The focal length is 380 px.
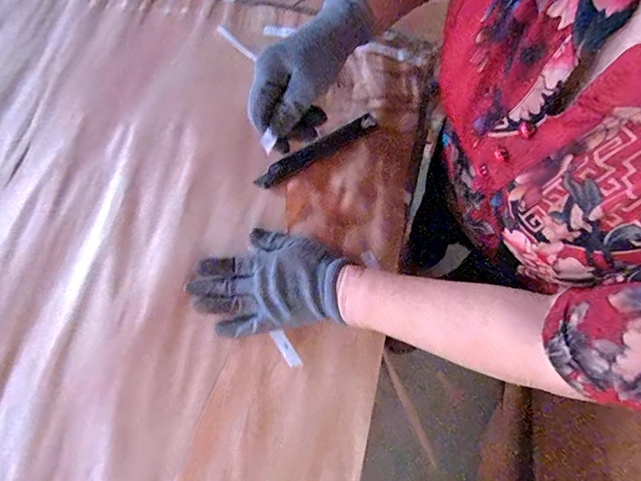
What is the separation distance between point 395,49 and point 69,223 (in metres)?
0.45

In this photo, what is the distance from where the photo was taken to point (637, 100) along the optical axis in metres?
0.17

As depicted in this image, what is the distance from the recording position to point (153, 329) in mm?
399

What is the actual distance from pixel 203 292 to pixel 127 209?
136 mm

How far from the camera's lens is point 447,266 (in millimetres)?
428

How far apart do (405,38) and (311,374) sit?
437mm

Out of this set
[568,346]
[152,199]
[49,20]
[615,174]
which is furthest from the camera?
[49,20]

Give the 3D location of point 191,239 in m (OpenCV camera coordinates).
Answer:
(-0.145, -0.001, 0.423)

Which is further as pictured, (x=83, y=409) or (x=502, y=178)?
(x=83, y=409)

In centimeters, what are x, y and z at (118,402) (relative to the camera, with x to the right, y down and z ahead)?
(-20.6, 16.4, 38.5)

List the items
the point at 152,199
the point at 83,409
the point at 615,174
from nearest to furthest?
the point at 615,174 → the point at 83,409 → the point at 152,199

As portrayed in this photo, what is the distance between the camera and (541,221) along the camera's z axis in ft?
0.80

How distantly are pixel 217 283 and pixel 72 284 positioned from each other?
157 mm

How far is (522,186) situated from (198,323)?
1.070 ft

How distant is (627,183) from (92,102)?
546mm

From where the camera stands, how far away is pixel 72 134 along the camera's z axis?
0.46 m

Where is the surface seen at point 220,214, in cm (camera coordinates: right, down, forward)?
(-11.5, -2.9, 43.6)

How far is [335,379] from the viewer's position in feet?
1.35

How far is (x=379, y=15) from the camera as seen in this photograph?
1.126ft

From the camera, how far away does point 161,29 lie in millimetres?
501

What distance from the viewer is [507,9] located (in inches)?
9.25

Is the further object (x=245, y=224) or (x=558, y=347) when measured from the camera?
(x=245, y=224)

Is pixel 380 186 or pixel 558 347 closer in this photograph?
pixel 558 347
